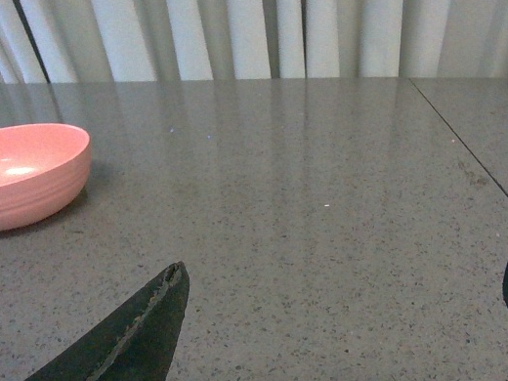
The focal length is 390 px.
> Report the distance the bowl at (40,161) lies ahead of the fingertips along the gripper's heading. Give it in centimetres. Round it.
Approximately 27 cm.
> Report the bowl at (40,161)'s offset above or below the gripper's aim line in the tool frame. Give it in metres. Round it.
The gripper should go 0.10 m down.
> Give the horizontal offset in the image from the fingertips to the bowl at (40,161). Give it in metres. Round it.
Roughly 0.27 m left for the bowl at (40,161).
